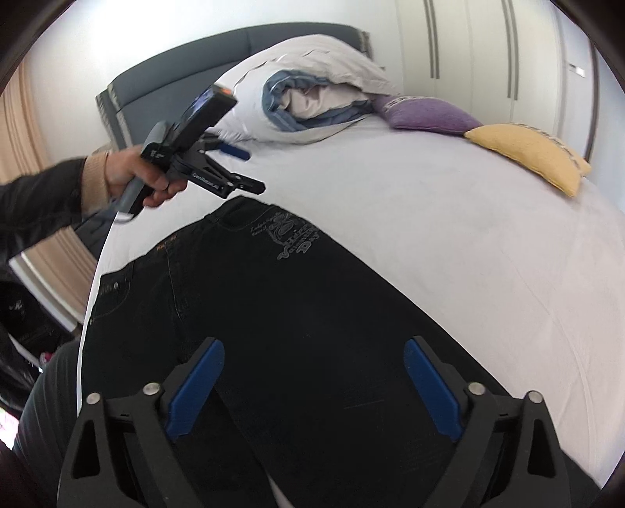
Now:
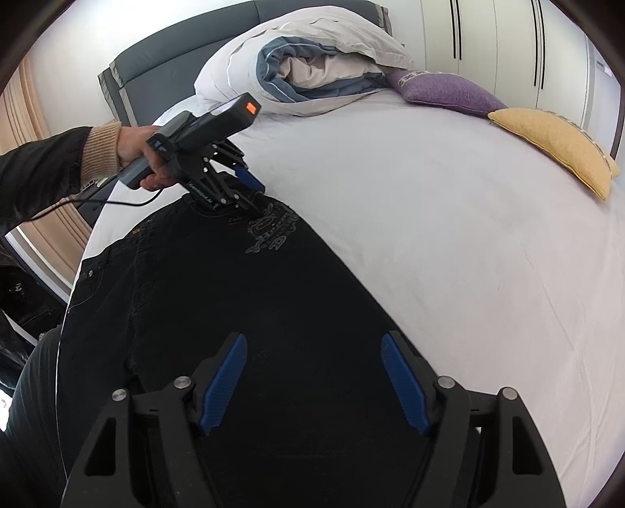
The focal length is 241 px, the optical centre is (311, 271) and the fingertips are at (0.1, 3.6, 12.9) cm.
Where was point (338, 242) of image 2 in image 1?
[352, 246]
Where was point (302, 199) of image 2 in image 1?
[314, 215]
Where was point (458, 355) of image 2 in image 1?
[455, 323]
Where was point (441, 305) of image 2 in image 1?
[438, 289]
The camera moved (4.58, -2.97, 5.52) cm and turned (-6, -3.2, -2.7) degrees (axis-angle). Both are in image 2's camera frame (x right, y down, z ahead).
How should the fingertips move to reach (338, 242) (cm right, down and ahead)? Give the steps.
Match in image 1: (352, 246)
Lens distortion: small
Without the rotation = (352, 246) rotated by (6, 3.2, 2.7) degrees = (369, 222)
Parallax in x = 369 - 338 = 31 px
Pixels from centre = 369 - 311 = 58 px
Depth = (focal length * move right - pixels from centre * move ahead) / parallax = (241 * 4.58 - 58 * 5.52) / 31 = (1103.78 - 320.16) / 31 = 783.62 / 31 = 25.3 cm
Right of the camera = (x - centre x) * depth / focal length = (338 - 311) * 25.3 / 241 = 2.8 cm
Down from the camera = (y - centre y) * depth / focal length = (242 - 271) * 25.3 / 241 = -3.0 cm
Offset = (right, down, depth) - fingertips = (2.8, -3.0, 25.3) - (0.1, 3.6, 12.9) = (2.7, -6.6, 12.4) cm
Between the fingers? no
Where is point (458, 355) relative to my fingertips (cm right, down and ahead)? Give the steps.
Match in image 1: (455, 323)
Lens distortion: too large to triangulate
Depth: about 16.1 cm
Right of the camera: about 12.0 cm
Down from the camera: about 6.9 cm
Offset = (right, down, depth) - fingertips = (12.0, 6.9, 16.1) - (0.1, 3.6, 12.9) = (11.9, 3.3, 3.2) cm
Between the fingers? no
